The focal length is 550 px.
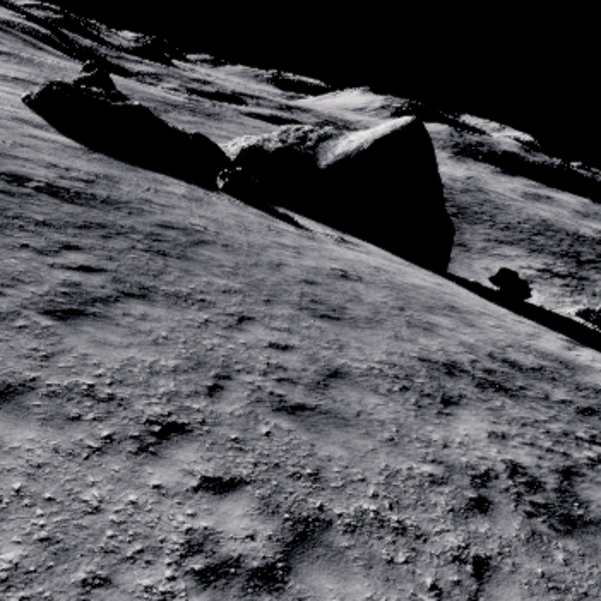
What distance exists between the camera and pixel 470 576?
699cm

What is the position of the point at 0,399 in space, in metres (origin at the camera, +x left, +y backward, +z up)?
(3.79, -6.53, -1.26)

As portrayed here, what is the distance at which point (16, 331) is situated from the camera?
7.88m

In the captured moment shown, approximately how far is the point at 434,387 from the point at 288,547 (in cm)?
584

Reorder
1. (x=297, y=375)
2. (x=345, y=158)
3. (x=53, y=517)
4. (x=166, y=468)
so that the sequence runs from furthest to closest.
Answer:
(x=345, y=158), (x=297, y=375), (x=166, y=468), (x=53, y=517)

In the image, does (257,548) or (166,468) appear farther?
(166,468)

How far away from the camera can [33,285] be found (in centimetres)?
926

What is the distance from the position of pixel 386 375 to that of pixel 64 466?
21.6 ft

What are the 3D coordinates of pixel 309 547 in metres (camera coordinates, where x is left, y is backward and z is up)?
(-0.04, -6.40, -2.74)

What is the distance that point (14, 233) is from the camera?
426 inches

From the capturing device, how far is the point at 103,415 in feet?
23.0

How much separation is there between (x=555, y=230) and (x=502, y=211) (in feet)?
21.3

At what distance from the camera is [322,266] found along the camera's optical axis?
53.5 ft

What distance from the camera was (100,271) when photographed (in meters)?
10.7

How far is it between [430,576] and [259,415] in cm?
295

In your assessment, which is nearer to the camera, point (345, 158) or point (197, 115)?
point (345, 158)

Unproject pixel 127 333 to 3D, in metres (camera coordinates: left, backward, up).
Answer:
(2.95, -8.99, -0.54)

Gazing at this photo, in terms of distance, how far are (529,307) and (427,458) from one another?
56.4ft

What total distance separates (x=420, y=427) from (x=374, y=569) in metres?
3.55

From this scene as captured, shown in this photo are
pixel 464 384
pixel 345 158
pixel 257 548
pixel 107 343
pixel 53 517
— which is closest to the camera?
pixel 53 517

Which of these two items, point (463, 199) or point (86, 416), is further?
point (463, 199)

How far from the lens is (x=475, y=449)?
972 cm

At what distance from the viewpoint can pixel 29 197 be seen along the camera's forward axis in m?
12.9
